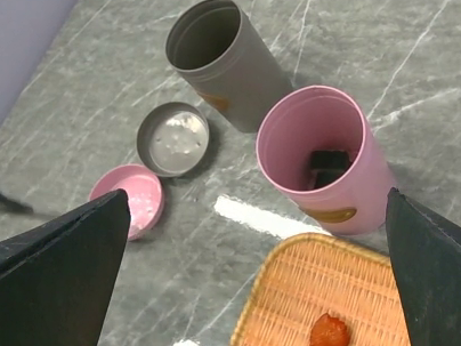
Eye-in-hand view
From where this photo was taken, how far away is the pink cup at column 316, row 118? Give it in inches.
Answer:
It's roughly 18.4 inches from the lens.
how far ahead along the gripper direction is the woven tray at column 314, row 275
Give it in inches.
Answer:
Still 4.9 inches.
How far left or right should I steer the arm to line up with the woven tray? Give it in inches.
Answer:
Something like 2.0 inches right.
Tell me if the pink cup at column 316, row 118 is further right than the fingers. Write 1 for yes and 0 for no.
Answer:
1
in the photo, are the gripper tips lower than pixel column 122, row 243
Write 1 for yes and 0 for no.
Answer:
0.
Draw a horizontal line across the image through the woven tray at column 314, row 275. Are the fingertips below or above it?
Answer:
The fingertips appear above the woven tray at column 314, row 275 in the image.
